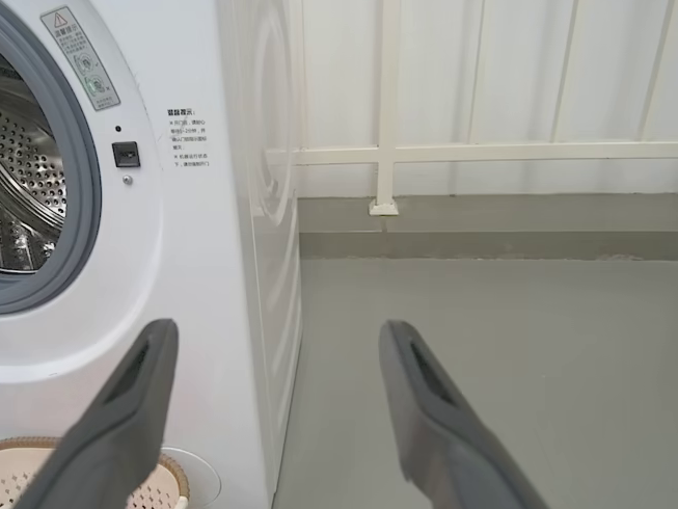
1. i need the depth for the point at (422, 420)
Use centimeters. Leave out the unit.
8.4
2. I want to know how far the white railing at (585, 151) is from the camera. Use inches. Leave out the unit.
52.9
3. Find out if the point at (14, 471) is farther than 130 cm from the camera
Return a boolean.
false
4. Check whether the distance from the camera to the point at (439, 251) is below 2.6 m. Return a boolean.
true
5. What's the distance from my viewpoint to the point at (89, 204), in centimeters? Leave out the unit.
43.6
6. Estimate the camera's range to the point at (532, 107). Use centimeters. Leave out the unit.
138.4
